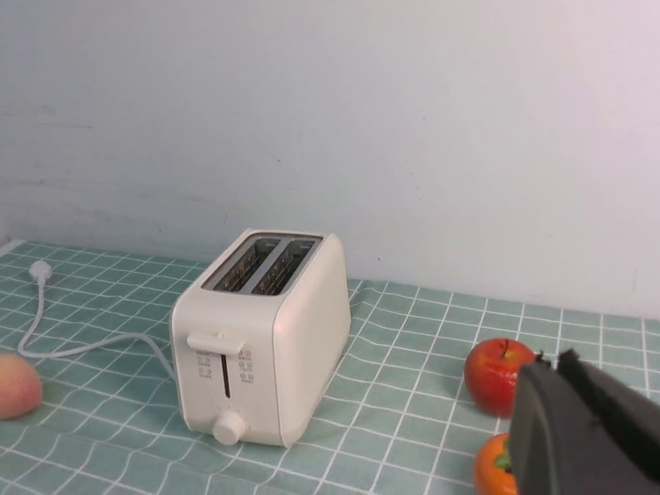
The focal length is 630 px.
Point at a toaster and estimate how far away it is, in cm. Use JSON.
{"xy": [258, 342], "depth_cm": 58.9}
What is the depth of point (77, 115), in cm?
108.5
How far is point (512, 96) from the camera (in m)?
0.792
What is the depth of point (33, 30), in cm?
104.3
